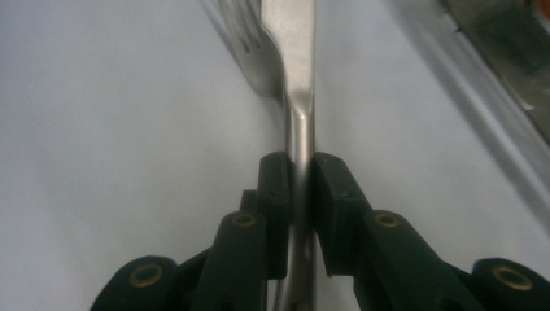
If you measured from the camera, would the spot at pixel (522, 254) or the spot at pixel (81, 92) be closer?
the spot at pixel (522, 254)
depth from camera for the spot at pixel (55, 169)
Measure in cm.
13.5 centimeters
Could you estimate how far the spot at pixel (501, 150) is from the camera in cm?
12.8 centimeters
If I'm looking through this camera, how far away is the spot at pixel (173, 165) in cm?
13.4 centimeters
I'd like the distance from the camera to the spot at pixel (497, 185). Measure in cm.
12.5 centimeters
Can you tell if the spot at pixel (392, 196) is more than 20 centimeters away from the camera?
no
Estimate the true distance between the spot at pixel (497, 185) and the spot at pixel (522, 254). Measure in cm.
3.0 centimeters
